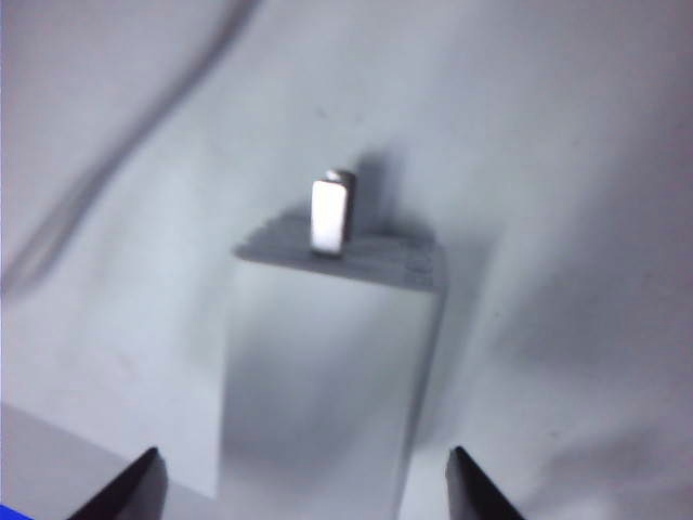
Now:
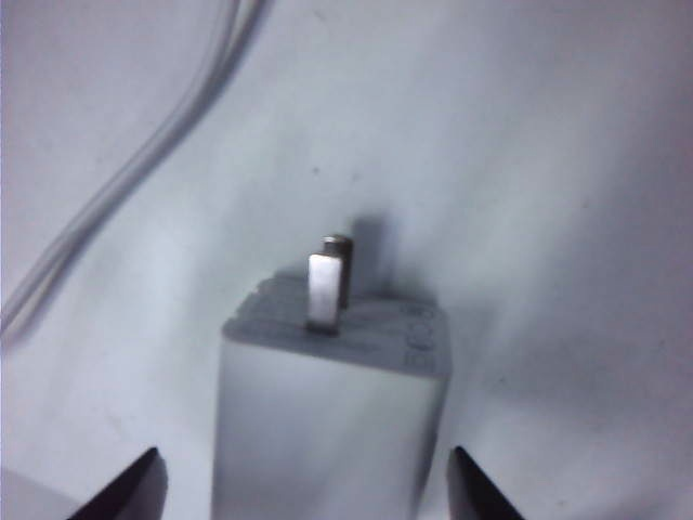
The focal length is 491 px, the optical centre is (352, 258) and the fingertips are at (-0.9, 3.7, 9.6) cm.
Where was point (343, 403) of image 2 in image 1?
[347, 316]
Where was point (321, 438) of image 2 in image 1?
[325, 350]
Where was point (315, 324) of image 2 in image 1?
[320, 251]
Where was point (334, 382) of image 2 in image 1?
[338, 297]
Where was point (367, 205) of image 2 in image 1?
[369, 145]
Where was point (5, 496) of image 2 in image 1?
[7, 434]
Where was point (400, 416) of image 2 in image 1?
[400, 328]
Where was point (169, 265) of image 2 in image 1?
[180, 207]
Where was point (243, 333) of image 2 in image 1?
[251, 254]
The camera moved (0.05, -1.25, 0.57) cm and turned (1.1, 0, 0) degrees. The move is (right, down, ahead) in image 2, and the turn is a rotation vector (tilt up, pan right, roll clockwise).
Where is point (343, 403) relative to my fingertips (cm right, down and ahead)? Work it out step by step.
In image 1: (347, 316)
Lens distortion: small
Corrected for the turn = (347, 316) rotated by (-1.1, 0, 0) degrees = (347, 326)
Disparity in y = 326 - 403 = -77 px
Pixels from centre = 326 - 258 = 68 px
Depth = (focal length · move down - pixels from centre · move ahead) / disparity = (491 · (-1.25) - 68 · 0.57) / (-77) = (-613.75 - 38.76) / (-77) = -652.51 / (-77) = 8.5 cm
Right of the camera = (x - centre x) · depth / focal length = (343 - 352) · 8.5 / 491 = -0.2 cm
Down from the camera = (y - centre y) · depth / focal length = (403 - 258) · 8.5 / 491 = 2.5 cm
From the fingertips = (right, down, depth) - fingertips = (-0.2, 2.5, 8.5) - (-0.9, 3.7, 9.6) = (0.7, -1.2, -1.1) cm
Would the fingertips close on that exact spot? maybe
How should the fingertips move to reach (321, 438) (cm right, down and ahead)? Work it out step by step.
In image 1: (325, 350)
Lens distortion: small
Corrected for the turn = (325, 350) rotated by (-1.1, 0, 0) degrees = (325, 360)
Disparity in y = 360 - 438 = -78 px
Pixels from centre = 360 - 258 = 102 px
Depth = (focal length · move down - pixels from centre · move ahead) / disparity = (491 · (-1.25) - 102 · 0.57) / (-78) = (-613.75 - 58.14) / (-78) = -671.89 / (-78) = 8.6 cm
Right of the camera = (x - centre x) · depth / focal length = (321 - 352) · 8.6 / 491 = -0.5 cm
Down from the camera = (y - centre y) · depth / focal length = (438 - 258) · 8.6 / 491 = 3.2 cm
From the fingertips = (right, down, depth) - fingertips = (-0.5, 3.2, 8.6) - (-0.9, 3.7, 9.6) = (0.4, -0.5, -1.0) cm
Would the fingertips close on that exact spot? yes
